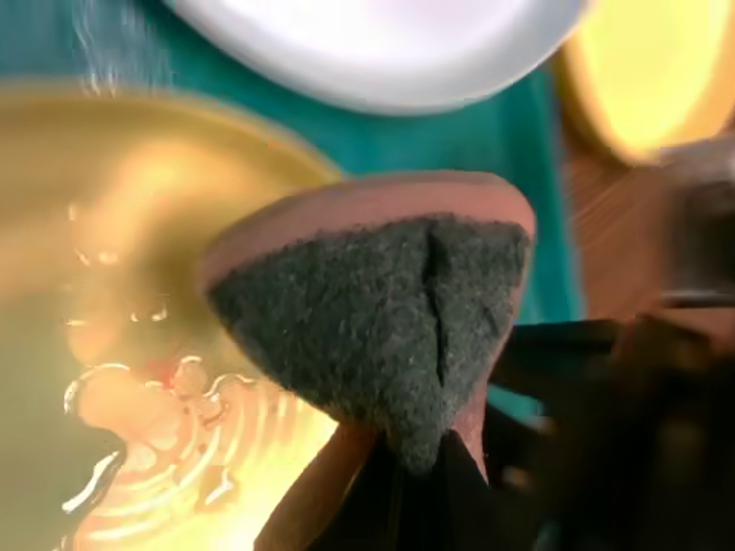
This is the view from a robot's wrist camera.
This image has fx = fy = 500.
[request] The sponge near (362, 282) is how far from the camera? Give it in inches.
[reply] 3.5 in
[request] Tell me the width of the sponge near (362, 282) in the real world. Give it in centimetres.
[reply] 5.9 cm
